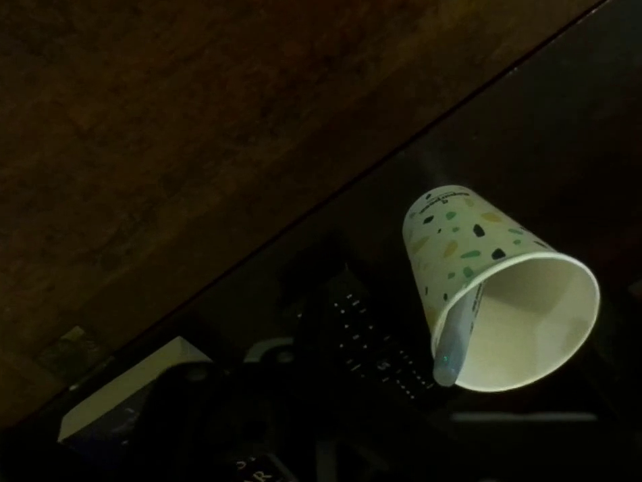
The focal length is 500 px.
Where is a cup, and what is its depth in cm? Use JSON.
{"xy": [469, 245], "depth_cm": 25.2}
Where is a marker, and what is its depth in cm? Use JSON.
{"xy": [451, 350], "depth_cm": 23.8}
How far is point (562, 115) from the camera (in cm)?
31.7
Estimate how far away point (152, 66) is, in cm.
25.7
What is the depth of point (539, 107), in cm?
31.1
